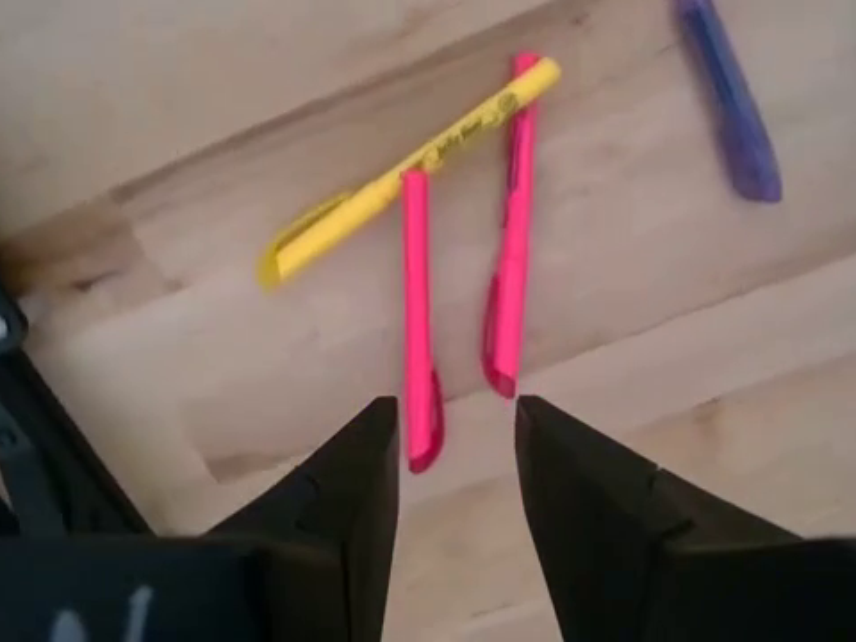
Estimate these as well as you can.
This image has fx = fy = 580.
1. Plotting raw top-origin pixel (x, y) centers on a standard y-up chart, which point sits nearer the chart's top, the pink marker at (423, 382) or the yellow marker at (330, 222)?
the pink marker
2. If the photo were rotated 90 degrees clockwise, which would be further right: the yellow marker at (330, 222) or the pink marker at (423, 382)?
the yellow marker
